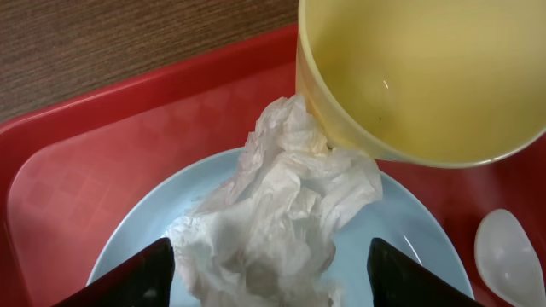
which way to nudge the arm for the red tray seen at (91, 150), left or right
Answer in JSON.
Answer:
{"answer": "left"}
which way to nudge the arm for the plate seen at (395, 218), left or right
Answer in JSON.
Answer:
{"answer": "right"}
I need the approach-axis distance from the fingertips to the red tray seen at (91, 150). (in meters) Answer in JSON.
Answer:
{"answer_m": 0.064}
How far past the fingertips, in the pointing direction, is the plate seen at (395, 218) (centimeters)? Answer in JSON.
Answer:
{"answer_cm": 4.0}
